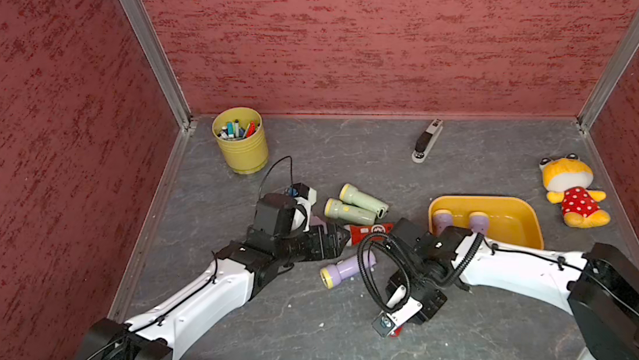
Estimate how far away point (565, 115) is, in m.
1.278
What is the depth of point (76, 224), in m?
0.809
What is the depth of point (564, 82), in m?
1.174
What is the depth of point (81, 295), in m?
0.829
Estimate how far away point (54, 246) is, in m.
0.758
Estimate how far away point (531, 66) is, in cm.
112.2
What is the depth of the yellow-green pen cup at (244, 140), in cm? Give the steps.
Endpoints: (228, 108), (260, 172)
Physical size ≈ 17.7 cm
Size in pixels = √((260 − 228)² + (172 − 108)²) = 72 px
Focal length ≈ 420 px
Depth = focal length × physical size / size in pixels = 420 × 17.7 / 72 = 103.2 cm
